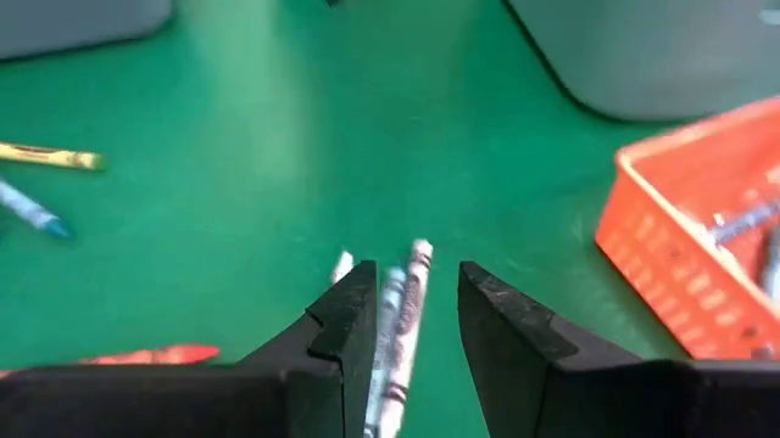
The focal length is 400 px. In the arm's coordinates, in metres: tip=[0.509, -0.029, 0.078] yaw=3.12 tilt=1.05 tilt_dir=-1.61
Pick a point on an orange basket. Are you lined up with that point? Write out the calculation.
Orange basket: at (700, 172)
Spot straight below the gripper: (409, 365)
Gap right in the image ≈ 0.152 m
Gap up in the image ≈ 0.093 m
Image right, in the arm's axes = (cos(yaw), sin(yaw)) = (cos(3.12), sin(3.12)) = (-1.000, 0.022)
Image up, in the arm's axes = (-sin(yaw), cos(yaw)) = (-0.022, -1.000)
Move = gap right × image right + gap up × image up = 0.152 × (-1.000, 0.022) + 0.093 × (-0.022, -1.000) = (-0.154, -0.090) m
Goal = tip + move = (0.509, -0.029) + (-0.154, -0.090) = (0.355, -0.119) m
Length of the move = √((-0.154)² + (-0.090)²) = 0.178 m
Lined up (within 0.02 m)? 0.178 ≥ 0.02, so no
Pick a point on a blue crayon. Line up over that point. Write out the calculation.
Blue crayon: at (31, 217)
Spot straight below the gripper: (409, 365)
Gap right in the image ≈ -0.182 m
Gap up in the image ≈ 0.065 m
Image right, in the arm's axes = (cos(yaw), sin(yaw)) = (cos(3.12), sin(3.12)) = (-1.000, 0.022)
Image up, in the arm's axes = (-sin(yaw), cos(yaw)) = (-0.022, -1.000)
Move = gap right × image right + gap up × image up = -0.182 × (-1.000, 0.022) + 0.065 × (-0.022, -1.000) = (0.181, -0.069) m
Goal = tip + move = (0.509, -0.029) + (0.181, -0.069) = (0.690, -0.098) m
Length of the move = √(0.181² + (-0.069)²) = 0.194 m
Lined up before the move (within 0.02 m)? 0.194 ≥ 0.02, so no
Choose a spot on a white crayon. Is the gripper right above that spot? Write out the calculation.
White crayon: at (416, 290)
Spot straight below the gripper: (409, 365)
Gap right in the image ≈ 0.003 m
Gap up in the image ≈ 0.033 m
Image right, in the arm's axes = (cos(yaw), sin(yaw)) = (cos(3.12), sin(3.12)) = (-1.000, 0.022)
Image up, in the arm's axes = (-sin(yaw), cos(yaw)) = (-0.022, -1.000)
Move = gap right × image right + gap up × image up = 0.003 × (-1.000, 0.022) + 0.033 × (-0.022, -1.000) = (-0.004, -0.033) m
Goal = tip + move = (0.509, -0.029) + (-0.004, -0.033) = (0.505, -0.062) m
Length of the move = √((-0.004)² + (-0.033)²) = 0.033 m
Lined up (within 0.02 m)? 0.033 ≥ 0.02, so no
